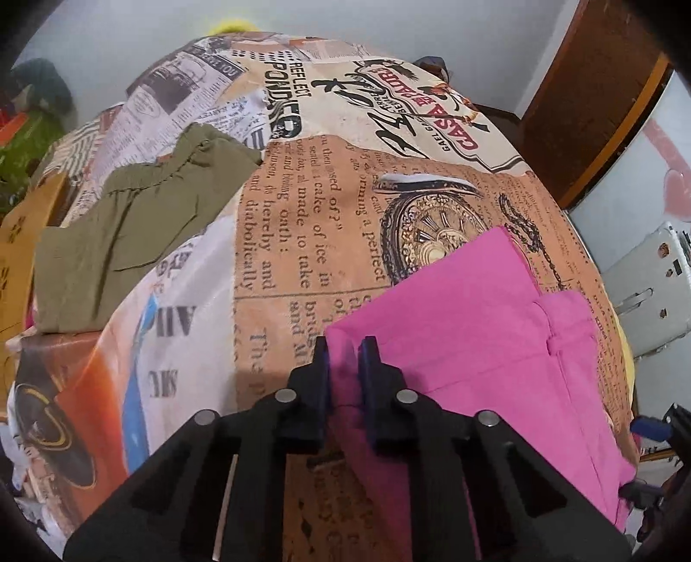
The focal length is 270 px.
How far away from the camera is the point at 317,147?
0.203 m

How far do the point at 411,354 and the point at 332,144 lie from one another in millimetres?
180

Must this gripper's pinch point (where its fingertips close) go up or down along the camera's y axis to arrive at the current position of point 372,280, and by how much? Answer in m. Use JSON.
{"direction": "up", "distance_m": 0.034}

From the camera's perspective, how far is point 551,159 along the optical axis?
56.84 inches

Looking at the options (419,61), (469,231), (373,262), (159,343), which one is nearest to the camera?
(159,343)

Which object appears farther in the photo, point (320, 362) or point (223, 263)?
point (223, 263)

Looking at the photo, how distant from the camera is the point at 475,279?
16.1cm

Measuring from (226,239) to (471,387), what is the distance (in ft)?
0.523

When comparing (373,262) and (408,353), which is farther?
(373,262)

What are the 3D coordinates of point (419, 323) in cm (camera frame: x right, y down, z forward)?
(4.0, 2.4, 14.0)

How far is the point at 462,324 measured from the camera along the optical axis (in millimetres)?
140

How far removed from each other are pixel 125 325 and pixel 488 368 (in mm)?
255

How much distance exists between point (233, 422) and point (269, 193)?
5.62 inches

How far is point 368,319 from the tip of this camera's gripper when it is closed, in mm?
20

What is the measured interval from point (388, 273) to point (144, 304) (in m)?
0.185

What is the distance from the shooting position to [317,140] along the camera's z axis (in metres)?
0.208

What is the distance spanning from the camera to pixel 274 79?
341 mm

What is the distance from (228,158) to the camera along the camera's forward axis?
0.223 meters

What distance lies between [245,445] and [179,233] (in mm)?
221

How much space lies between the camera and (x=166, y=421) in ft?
0.325

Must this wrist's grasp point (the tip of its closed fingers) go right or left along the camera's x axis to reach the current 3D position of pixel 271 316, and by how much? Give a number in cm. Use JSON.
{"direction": "left", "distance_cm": 4.0}

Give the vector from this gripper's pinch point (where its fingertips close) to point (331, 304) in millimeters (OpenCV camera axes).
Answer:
(-8, -21, 17)

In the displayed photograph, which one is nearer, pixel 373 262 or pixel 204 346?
pixel 204 346

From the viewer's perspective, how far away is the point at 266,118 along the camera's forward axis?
0.246 m

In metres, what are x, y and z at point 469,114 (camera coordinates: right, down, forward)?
(0.198, -0.265, 0.336)

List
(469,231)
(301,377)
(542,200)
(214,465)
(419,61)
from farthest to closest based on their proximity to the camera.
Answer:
(419,61)
(542,200)
(469,231)
(301,377)
(214,465)

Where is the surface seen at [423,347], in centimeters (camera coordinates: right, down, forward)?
(4.0, 3.6, 13.2)
